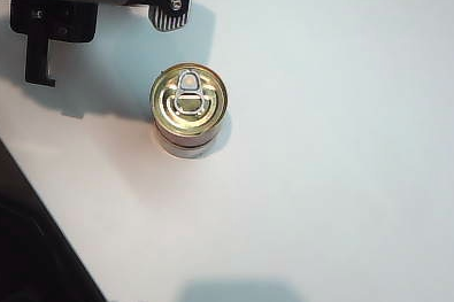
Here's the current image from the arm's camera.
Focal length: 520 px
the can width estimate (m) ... 0.051
